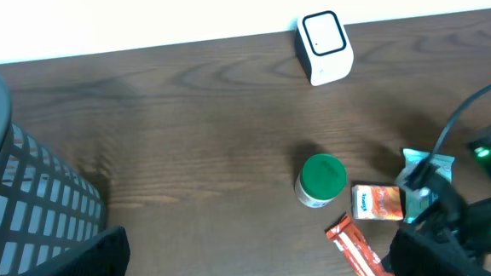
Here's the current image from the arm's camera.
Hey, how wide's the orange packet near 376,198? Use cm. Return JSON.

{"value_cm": 5.3}

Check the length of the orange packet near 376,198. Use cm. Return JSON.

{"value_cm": 7.6}

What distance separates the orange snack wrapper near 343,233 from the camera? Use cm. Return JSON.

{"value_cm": 45.1}

